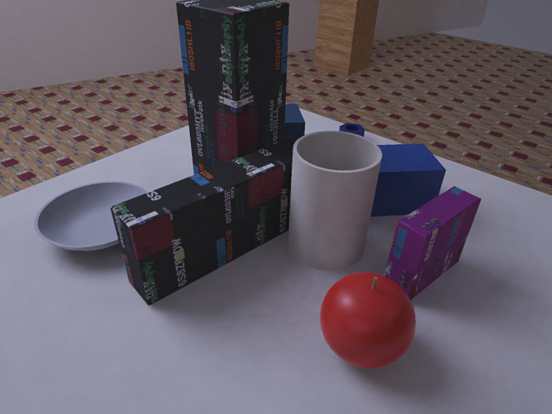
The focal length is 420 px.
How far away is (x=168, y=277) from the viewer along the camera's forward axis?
1.161 feet

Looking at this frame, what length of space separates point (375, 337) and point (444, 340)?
0.092 metres

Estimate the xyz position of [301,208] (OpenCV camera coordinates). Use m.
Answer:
(0.023, 0.002, 0.369)

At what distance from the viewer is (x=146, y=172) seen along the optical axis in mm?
530

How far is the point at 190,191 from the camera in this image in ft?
1.139

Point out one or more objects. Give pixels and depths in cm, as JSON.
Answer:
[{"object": "box", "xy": [204, 221], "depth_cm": 35.2}, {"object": "bowl", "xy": [84, 215], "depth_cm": 44.8}, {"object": "mug", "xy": [332, 198], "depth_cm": 34.7}]

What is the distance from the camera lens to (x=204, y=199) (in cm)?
34.1

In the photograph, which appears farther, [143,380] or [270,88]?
[270,88]

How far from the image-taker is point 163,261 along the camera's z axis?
34.1 centimetres

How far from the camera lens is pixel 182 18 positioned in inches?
14.90

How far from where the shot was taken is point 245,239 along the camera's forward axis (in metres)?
0.400

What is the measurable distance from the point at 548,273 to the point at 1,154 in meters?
2.449

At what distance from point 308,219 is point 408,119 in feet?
8.131

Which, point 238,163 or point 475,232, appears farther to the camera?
point 475,232

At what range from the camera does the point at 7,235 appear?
0.424 m

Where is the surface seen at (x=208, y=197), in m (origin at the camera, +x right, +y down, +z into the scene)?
(-0.055, -0.008, 0.342)

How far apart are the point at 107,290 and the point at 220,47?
9.15 inches
